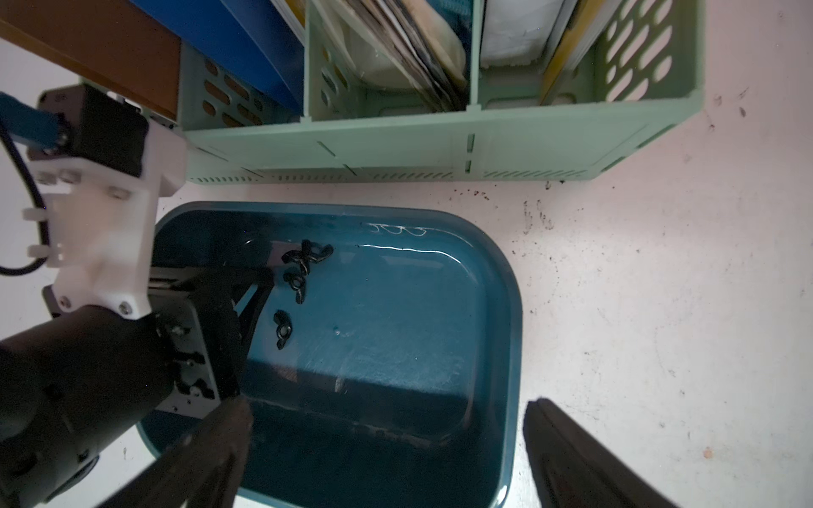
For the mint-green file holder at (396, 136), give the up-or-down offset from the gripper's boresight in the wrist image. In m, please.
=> up 0.073
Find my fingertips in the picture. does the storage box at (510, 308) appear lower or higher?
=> Higher.
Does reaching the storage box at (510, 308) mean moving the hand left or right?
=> right
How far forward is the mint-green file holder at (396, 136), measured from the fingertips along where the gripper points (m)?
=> 0.093
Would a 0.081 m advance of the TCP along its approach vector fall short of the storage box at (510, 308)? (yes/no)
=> No.
